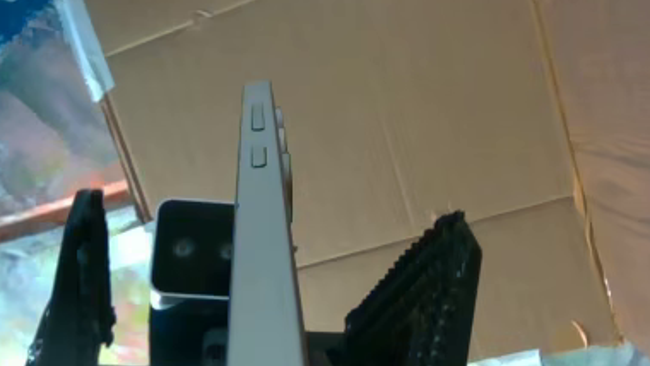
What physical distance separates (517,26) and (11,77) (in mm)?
710

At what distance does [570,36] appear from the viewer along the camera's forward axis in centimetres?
65.8

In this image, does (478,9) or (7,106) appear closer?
(478,9)

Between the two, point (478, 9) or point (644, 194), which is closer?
point (644, 194)

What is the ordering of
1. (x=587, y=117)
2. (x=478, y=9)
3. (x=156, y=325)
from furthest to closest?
(x=478, y=9)
(x=587, y=117)
(x=156, y=325)

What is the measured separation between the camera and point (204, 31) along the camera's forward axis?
2.486 feet

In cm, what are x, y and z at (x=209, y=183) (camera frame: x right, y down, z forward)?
(-16.9, 0.1, 79.4)

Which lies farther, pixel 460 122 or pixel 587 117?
pixel 460 122

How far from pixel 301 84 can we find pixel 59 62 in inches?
14.17

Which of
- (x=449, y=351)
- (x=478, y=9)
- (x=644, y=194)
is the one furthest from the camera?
(x=478, y=9)

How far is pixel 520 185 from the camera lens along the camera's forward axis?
777 millimetres

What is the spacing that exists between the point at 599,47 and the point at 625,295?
1.037 feet

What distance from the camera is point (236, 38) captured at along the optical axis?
2.487 feet

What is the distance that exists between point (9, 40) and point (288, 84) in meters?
0.423

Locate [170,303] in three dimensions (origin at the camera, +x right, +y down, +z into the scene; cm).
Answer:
(-5.7, 4.5, 19.9)

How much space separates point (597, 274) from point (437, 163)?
261 mm

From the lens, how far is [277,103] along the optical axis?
77.2 centimetres

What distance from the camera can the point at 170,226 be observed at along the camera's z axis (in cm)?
21.0

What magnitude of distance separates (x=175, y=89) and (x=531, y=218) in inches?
20.39

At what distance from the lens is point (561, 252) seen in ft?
2.590

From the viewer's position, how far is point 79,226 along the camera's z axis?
13.3cm

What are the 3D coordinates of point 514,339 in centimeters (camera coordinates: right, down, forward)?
(26.3, 22.1, 81.7)

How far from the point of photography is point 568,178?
770 mm
